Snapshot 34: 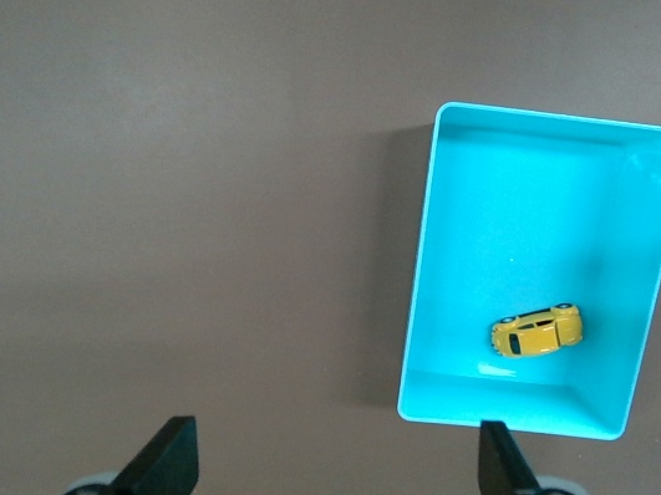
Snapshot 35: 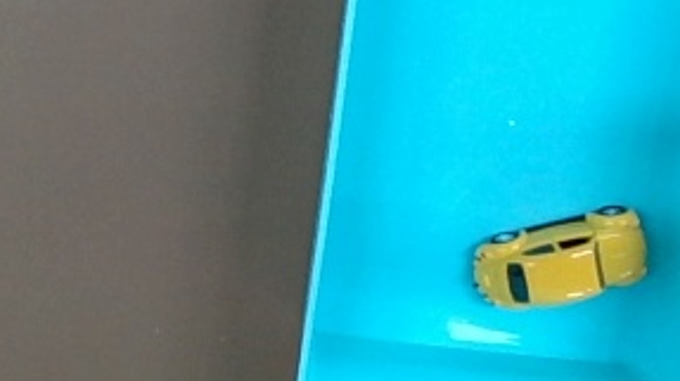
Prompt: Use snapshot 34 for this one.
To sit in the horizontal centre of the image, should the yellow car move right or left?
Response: left

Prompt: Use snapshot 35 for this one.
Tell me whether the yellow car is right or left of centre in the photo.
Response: right

